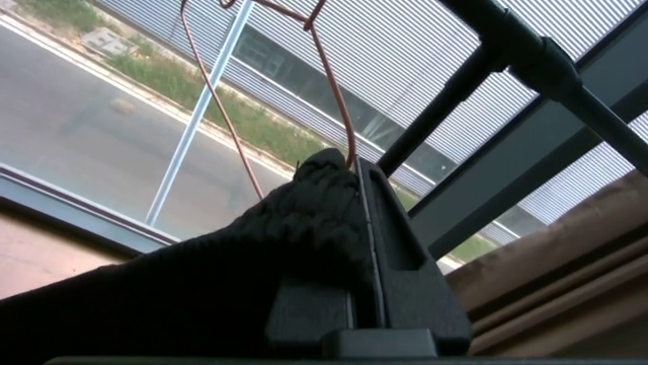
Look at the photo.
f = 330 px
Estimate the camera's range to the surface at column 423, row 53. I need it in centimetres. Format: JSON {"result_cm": 68.7}
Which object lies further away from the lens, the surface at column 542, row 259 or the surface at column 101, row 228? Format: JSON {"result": "surface at column 101, row 228"}
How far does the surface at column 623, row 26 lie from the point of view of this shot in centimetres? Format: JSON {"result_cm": 65.2}
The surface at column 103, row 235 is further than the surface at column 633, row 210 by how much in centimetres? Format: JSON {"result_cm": 36.9}
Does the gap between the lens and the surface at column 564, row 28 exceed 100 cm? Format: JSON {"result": false}
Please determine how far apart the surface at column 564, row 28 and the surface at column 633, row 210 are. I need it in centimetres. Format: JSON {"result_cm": 37.1}
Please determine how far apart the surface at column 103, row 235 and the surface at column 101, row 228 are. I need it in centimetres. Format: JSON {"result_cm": 2.9}
